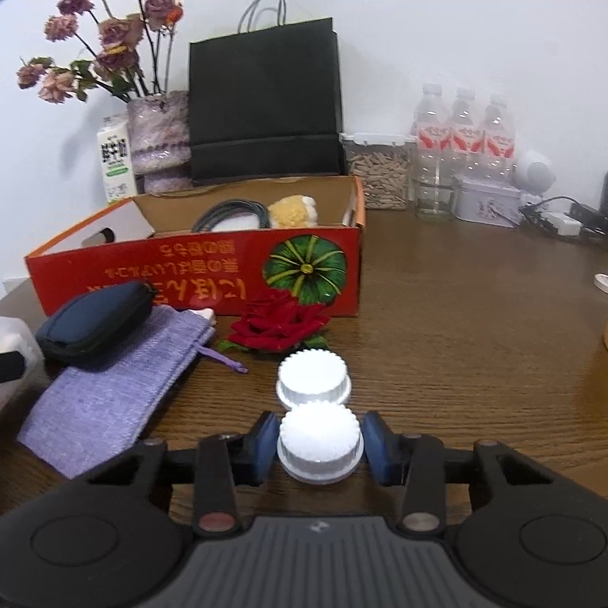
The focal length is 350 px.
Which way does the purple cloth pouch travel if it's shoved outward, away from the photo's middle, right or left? left
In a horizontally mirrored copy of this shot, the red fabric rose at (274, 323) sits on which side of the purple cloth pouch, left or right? left
